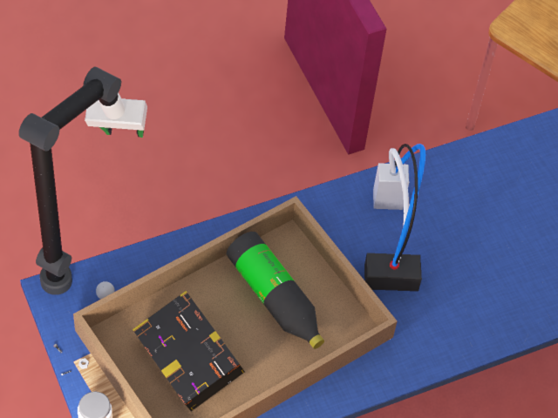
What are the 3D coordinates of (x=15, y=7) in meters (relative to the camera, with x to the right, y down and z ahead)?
(-0.850, -0.651, 4.808)

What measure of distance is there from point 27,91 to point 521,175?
5.560 feet

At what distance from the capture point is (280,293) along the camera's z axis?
3343mm

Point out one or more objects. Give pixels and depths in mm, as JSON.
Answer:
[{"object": "box", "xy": [188, 351], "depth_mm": 3256}]

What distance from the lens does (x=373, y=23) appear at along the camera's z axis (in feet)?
13.461

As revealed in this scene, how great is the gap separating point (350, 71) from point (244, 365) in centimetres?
126.1

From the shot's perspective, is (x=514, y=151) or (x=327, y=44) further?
(x=327, y=44)

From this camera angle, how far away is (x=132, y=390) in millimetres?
3202

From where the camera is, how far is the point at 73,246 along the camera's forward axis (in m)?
4.317

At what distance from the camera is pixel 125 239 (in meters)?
4.341

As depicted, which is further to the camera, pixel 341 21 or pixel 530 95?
pixel 530 95

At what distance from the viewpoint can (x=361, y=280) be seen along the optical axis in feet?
11.125

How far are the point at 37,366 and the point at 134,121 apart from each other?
3.647ft

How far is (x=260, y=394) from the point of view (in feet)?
10.814

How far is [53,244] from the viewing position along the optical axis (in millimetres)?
3257

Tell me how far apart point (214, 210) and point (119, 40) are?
714 mm

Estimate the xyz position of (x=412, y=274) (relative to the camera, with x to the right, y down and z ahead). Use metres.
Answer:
(0.308, 0.151, 3.427)

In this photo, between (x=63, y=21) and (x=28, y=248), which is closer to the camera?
(x=28, y=248)
